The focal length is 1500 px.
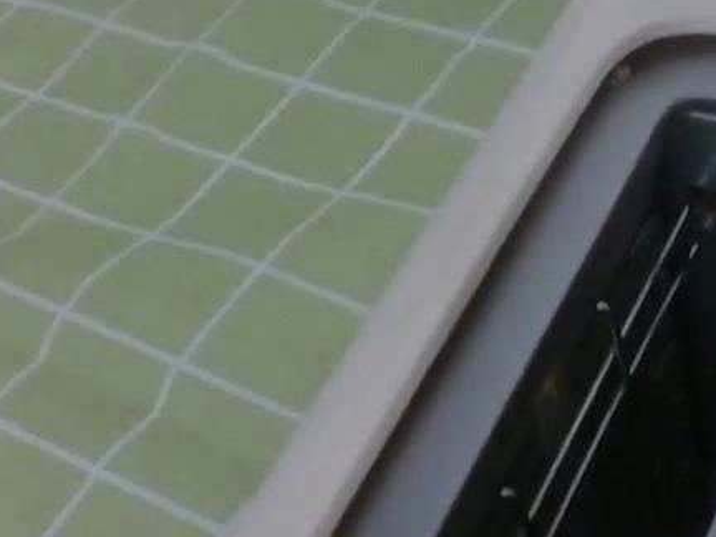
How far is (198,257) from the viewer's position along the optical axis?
501 mm

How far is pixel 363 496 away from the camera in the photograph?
19.9 cm

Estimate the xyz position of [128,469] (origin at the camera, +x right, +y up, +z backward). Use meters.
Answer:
(-0.067, -0.059, -0.443)

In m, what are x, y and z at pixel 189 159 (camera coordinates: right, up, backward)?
(-0.060, 0.039, -0.539)

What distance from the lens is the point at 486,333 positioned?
0.21m

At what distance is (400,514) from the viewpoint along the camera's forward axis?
0.641 feet

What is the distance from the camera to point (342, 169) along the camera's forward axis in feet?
1.68

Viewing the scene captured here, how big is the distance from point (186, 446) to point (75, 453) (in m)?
0.04

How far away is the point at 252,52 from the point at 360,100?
60 millimetres

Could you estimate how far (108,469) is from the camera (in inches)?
17.51

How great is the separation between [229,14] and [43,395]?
0.19 metres

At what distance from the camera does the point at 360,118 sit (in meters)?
0.53

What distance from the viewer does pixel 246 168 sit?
0.53m

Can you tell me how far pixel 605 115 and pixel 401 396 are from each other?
6.3cm

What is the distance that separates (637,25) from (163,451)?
0.789 ft

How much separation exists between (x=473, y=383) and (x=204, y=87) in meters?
0.38

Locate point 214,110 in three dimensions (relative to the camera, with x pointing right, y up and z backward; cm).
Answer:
(-5.2, 5.8, -55.6)

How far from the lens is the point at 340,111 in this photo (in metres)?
0.54
